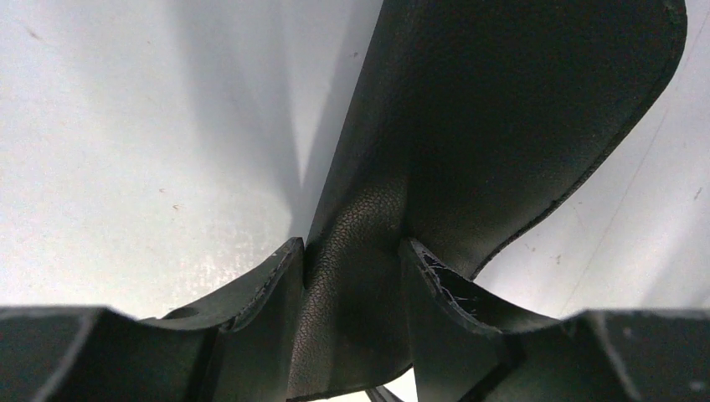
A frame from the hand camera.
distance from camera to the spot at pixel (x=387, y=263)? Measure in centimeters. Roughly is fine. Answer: It's roughly 16 centimeters from the lens.
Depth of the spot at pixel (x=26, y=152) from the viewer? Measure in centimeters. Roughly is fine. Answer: About 12 centimeters.
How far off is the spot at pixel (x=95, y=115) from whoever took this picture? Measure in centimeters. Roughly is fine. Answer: Close to 12 centimeters.
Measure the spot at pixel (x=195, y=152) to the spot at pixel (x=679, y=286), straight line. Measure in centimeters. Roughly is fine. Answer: approx 37 centimeters
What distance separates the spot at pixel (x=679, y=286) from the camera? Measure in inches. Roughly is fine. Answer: About 11 inches.
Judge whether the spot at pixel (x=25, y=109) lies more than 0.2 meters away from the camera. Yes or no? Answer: No.
